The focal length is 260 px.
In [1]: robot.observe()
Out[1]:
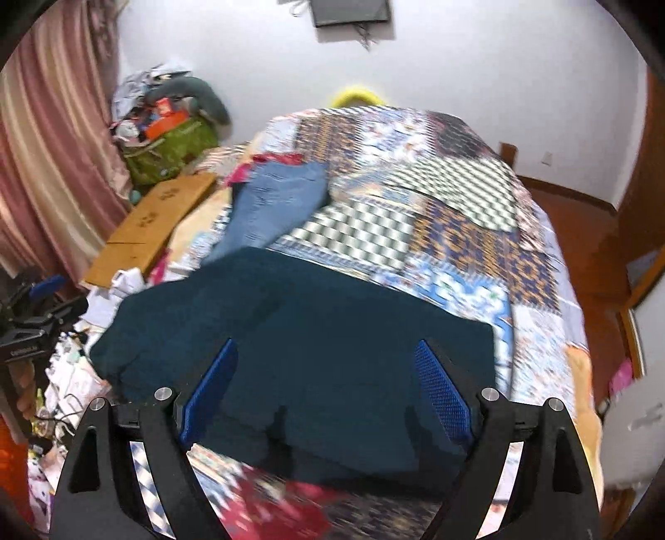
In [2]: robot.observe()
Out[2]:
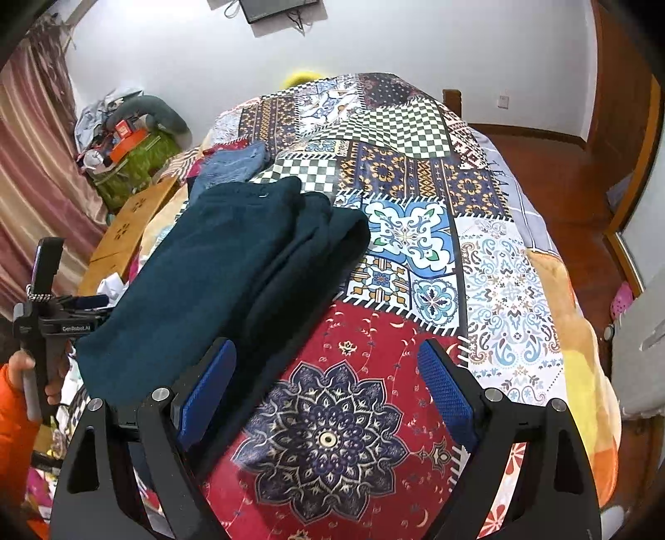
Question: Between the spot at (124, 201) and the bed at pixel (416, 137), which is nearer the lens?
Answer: the bed at pixel (416, 137)

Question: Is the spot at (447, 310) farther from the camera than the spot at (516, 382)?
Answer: yes

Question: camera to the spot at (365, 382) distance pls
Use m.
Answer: 0.178 meters

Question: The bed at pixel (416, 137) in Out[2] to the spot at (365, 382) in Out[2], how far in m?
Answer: 0.443 meters

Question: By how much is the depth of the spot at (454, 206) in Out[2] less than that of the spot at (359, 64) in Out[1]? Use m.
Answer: 0.692 meters

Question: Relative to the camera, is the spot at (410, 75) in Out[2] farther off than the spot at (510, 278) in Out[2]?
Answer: yes

